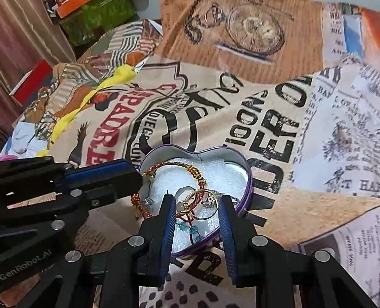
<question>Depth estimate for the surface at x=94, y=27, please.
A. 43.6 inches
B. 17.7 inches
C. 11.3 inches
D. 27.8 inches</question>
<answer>A</answer>
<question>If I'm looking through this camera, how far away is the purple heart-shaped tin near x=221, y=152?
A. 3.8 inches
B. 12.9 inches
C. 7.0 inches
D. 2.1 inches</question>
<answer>C</answer>
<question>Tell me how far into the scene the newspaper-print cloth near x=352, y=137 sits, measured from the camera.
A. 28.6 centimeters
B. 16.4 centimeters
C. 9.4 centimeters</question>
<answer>B</answer>
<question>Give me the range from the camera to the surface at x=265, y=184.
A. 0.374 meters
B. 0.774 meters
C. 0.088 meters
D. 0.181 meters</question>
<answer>D</answer>
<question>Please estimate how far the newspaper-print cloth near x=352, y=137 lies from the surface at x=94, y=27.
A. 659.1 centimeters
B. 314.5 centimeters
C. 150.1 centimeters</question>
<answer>C</answer>
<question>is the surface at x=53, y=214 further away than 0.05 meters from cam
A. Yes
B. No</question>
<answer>A</answer>
